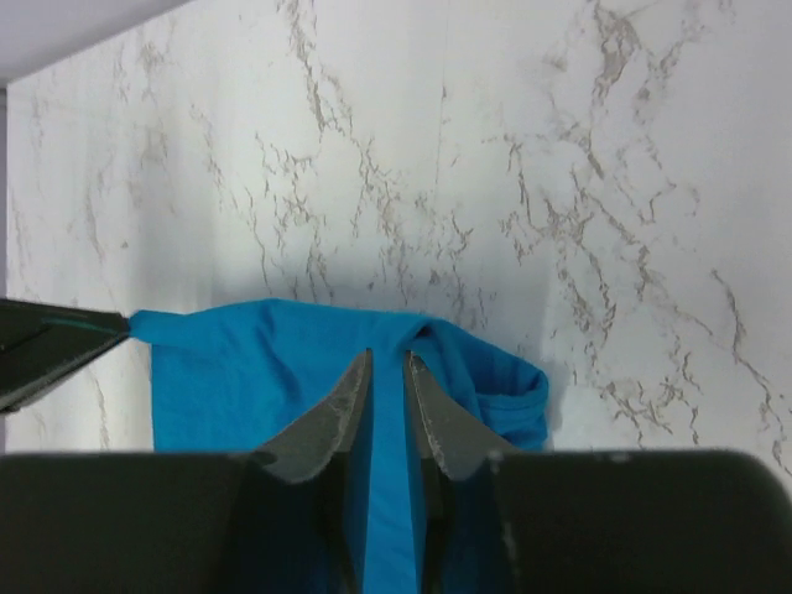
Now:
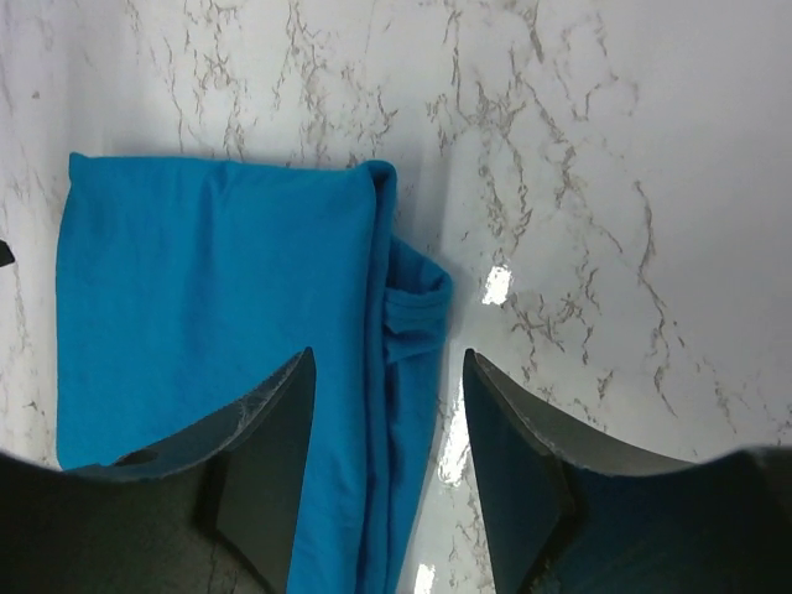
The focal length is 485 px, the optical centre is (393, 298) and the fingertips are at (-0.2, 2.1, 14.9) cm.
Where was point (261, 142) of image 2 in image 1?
[343, 267]
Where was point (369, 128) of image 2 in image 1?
[447, 246]
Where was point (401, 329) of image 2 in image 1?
[505, 431]
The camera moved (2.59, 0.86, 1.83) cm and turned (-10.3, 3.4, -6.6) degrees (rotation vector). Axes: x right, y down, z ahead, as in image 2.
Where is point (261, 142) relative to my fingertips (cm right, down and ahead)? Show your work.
In image 1: (343, 267)
Lens distortion: small
Without the rotation = (343, 267) rotated by (10.3, -3.4, 6.6) degrees = (321, 169)
Shift in x = 321 − 261 = 60 px
Pixels from centre = 321 − 393 = -72 px
Depth = (focal length × move right − pixels from centre × move ahead) ÷ shift = (485 × 2.59 − (-72) × 1.83) ÷ 60 = (1256.15 − (-131.76)) ÷ 60 = 1387.91 ÷ 60 = 23.1 cm
Right of the camera = (x − centre x) × depth ÷ focal length = (261 − 393) × 23.1 ÷ 485 = -6.3 cm
Down from the camera = (y − centre y) × depth ÷ focal length = (142 − 298) × 23.1 ÷ 485 = -7.4 cm
Offset = (right, down, depth) − fingertips = (-6.3, -7.4, 23.1) − (-0.2, 2.1, 14.9) = (-6.1, -9.5, 8.2) cm
Between the fingers? no
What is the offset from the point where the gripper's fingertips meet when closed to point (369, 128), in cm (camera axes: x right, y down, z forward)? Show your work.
In image 1: (447, 246)
Lens distortion: small
Without the rotation = (447, 246) rotated by (10.3, -3.4, 6.6) degrees = (430, 161)
Shift in x = 430 − 369 = 61 px
Pixels from centre = 430 − 393 = 37 px
Depth = (focal length × move right − pixels from centre × move ahead) ÷ shift = (485 × 2.59 − 37 × 1.83) ÷ 61 = (1256.15 − 67.71) ÷ 61 = 1188.44 ÷ 61 = 19.5 cm
Right of the camera = (x − centre x) × depth ÷ focal length = (369 − 393) × 19.5 ÷ 485 = -1.0 cm
Down from the camera = (y − centre y) × depth ÷ focal length = (128 − 298) × 19.5 ÷ 485 = -6.8 cm
Offset = (right, down, depth) − fingertips = (-1.0, -6.8, 19.5) − (-0.2, 2.1, 14.9) = (-0.8, -8.9, 4.6) cm
Between the fingers? no
